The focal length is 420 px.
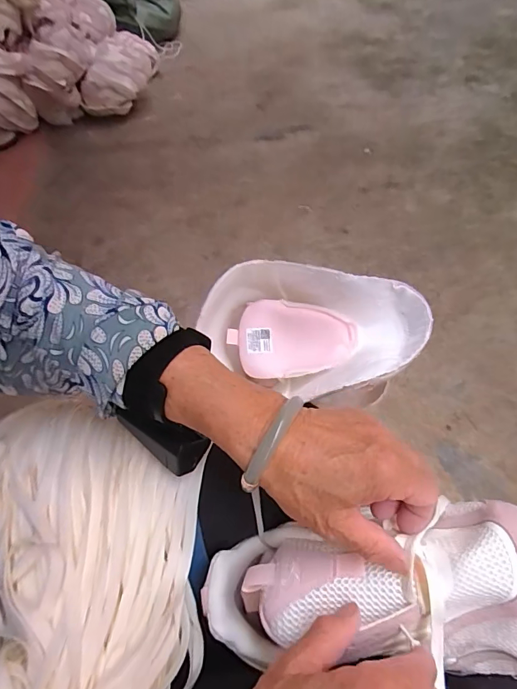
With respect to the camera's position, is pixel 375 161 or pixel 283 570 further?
pixel 375 161

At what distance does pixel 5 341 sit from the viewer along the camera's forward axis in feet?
0.953

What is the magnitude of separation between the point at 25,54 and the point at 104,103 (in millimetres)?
264

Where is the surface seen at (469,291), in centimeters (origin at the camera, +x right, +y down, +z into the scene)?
(48.9, -12.2, 91.1)

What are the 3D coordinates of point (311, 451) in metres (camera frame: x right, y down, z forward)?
(0.033, 0.063, 0.238)

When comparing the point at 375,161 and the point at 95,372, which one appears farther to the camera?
the point at 375,161

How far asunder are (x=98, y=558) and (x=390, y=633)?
197mm

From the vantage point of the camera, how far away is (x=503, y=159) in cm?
124.3

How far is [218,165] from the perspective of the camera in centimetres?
139.3

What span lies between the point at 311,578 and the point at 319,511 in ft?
0.198

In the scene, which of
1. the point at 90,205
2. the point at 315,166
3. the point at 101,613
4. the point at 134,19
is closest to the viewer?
the point at 101,613

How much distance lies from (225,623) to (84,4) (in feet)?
7.141

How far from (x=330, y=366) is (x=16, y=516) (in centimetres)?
27.6

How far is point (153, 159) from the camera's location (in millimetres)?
1558

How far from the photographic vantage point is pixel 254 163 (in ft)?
4.530

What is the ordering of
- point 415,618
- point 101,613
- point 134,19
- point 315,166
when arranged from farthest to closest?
1. point 134,19
2. point 315,166
3. point 101,613
4. point 415,618

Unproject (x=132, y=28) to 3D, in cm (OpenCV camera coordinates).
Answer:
(-56.8, -148.1, 209.2)

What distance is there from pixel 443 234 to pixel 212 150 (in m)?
0.834

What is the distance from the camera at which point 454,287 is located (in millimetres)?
922

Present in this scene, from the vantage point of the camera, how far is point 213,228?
118.8 centimetres

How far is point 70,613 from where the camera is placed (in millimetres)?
267

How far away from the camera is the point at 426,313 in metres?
0.382

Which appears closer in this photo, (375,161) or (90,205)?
(375,161)
